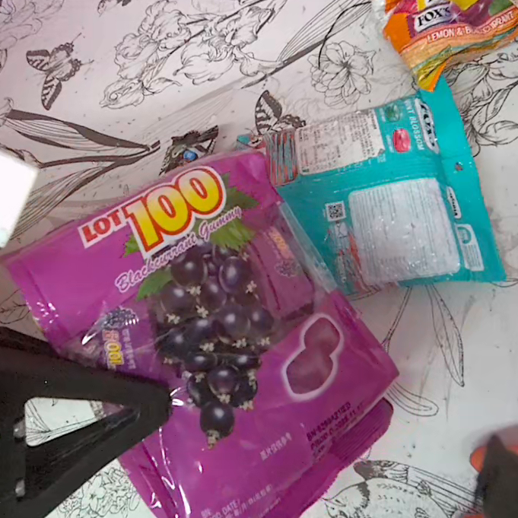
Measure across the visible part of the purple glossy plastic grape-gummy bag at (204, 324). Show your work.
True size ≈ 15.0 cm
Edge pixels: (134, 197), (306, 508)
Size in pixels = √((306 − 134)² + (508 − 197)²) = 355 px
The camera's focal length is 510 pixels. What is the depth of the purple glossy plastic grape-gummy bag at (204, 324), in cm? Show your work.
Distance = focal length × true size ÷ size in pixels = 510 × 15.0 ÷ 355 = 21.5 cm
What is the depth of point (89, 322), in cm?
21.7
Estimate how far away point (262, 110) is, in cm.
43.7
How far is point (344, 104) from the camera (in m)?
0.414
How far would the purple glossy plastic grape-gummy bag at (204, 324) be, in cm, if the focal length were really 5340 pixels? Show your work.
Distance = focal length × true size ÷ size in pixels = 5340 × 15.0 ÷ 355 = 225.6 cm
